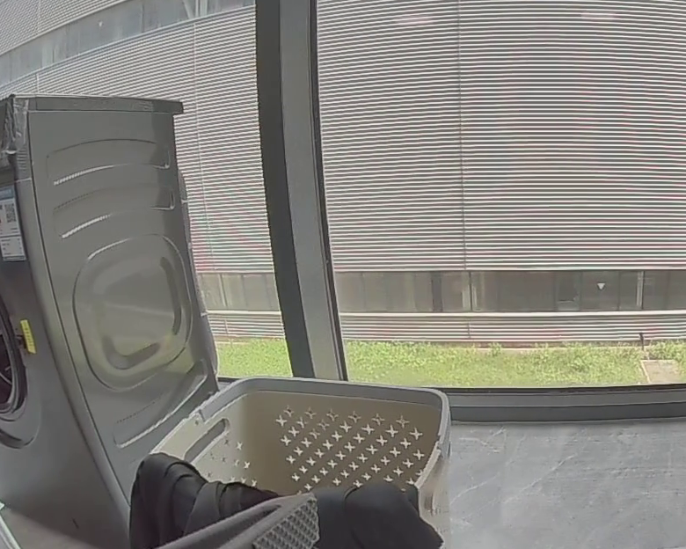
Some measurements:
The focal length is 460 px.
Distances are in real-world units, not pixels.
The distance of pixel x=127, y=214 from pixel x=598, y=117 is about 1014 mm.
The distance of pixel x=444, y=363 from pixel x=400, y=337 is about 141 mm.
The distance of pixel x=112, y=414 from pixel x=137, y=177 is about 432 mm.
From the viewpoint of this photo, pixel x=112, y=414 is 827 mm away.
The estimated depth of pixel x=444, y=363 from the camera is 1228 mm.
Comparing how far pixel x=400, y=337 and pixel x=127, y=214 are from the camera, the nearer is pixel x=127, y=214.
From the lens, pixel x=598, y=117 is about 904 mm away.
